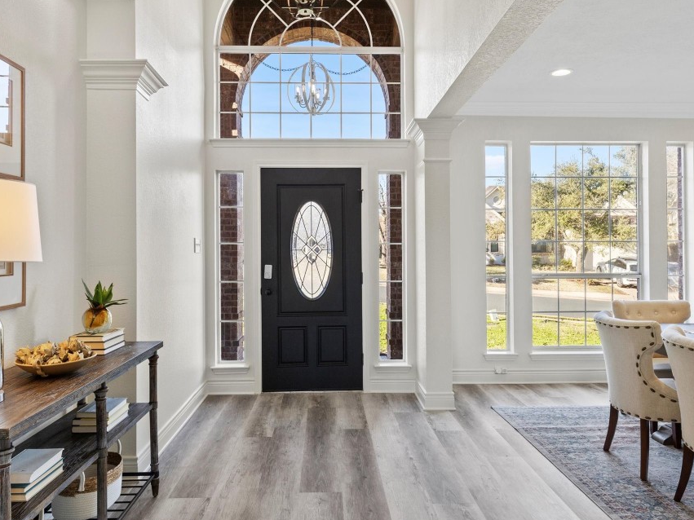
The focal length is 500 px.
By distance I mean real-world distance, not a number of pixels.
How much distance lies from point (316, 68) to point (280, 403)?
3.01 m

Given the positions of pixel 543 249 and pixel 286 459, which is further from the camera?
pixel 543 249

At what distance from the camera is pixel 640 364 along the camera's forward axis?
2877mm

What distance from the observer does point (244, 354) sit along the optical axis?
15.3 ft

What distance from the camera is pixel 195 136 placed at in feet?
13.8

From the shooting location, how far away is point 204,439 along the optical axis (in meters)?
3.50

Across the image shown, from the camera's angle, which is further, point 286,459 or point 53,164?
point 286,459

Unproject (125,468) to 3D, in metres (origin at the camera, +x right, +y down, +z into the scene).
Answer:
(-1.25, 1.17, 2.84)

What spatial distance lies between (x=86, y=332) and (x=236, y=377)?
2366mm

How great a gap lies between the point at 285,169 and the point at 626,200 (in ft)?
11.4

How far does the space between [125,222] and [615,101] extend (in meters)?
4.62

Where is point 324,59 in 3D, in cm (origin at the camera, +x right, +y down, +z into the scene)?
(-21, -192, 472)

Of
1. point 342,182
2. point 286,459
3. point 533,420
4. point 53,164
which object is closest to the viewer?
point 53,164

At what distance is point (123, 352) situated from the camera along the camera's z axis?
245cm

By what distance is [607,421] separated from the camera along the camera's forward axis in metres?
3.84

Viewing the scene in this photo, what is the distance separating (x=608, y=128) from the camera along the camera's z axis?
16.4ft

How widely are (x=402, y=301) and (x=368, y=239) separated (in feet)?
2.21

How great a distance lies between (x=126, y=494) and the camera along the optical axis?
2.53 metres

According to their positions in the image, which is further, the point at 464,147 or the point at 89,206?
the point at 464,147

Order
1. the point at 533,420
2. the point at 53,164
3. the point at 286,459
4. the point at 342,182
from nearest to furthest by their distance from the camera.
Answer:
the point at 53,164 < the point at 286,459 < the point at 533,420 < the point at 342,182

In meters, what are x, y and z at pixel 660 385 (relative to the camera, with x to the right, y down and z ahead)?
(1.76, 0.70, 2.85)

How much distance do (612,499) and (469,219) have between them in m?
2.83

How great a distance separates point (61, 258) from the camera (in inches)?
101
